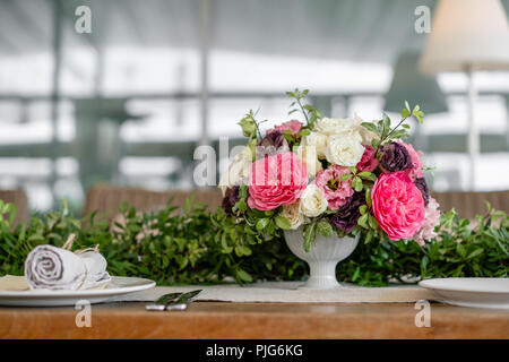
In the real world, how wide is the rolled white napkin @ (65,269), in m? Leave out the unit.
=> 0.06
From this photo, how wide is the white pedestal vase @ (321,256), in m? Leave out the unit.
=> 0.14
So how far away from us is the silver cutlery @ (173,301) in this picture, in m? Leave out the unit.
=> 1.32
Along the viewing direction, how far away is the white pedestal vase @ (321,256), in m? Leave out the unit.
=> 1.54
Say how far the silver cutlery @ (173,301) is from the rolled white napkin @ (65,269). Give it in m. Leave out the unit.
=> 0.17
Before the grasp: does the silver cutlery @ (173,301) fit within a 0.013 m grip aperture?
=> Nope
